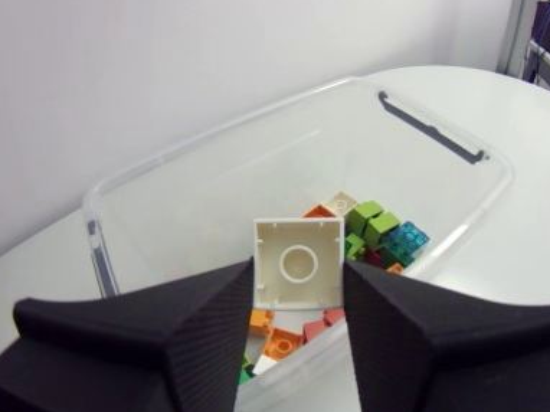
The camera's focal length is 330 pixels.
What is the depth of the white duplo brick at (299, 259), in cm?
11.8
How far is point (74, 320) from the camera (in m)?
0.039
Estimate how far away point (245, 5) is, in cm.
46.1
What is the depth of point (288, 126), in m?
0.289
